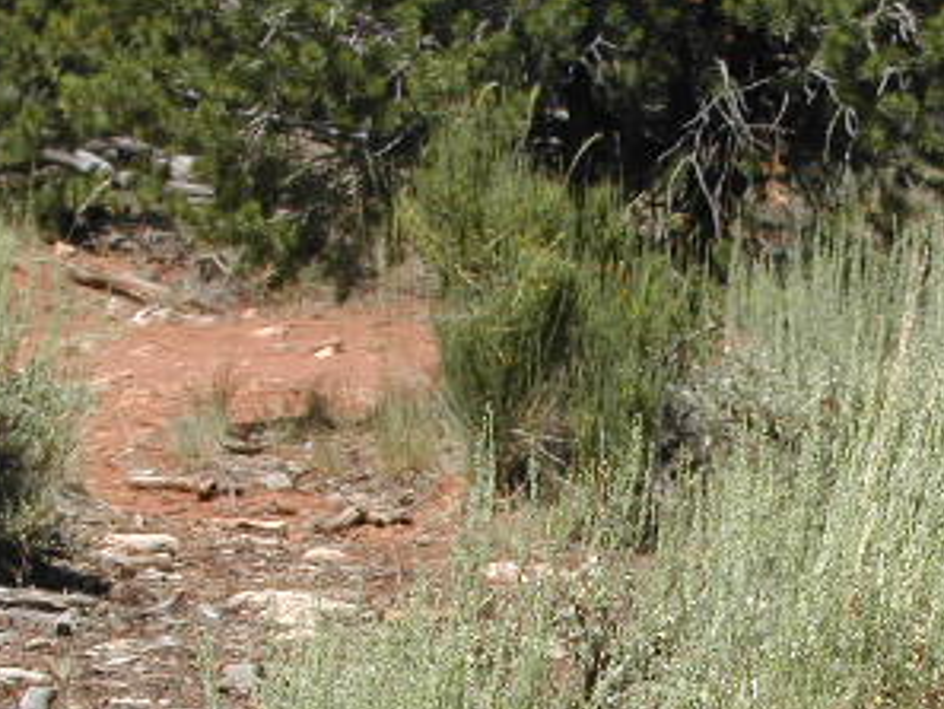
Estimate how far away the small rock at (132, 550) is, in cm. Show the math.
Edge pixels: (96, 550), (178, 550)
True span ≈ 25.7 cm
Apparent span = 178 − 96 = 82 px
Focal length ≈ 2530 px
Depth = focal length × true span ÷ apparent span = 2530 × 25.7 ÷ 82 = 792.9 cm
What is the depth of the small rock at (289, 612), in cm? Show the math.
Edge pixels: (224, 604), (355, 612)
True span ≈ 37.3 cm
Apparent span = √((355 − 224)² + (612 − 604)²) = 131 px
Depth = focal length × true span ÷ apparent span = 2530 × 37.3 ÷ 131 = 720.4 cm
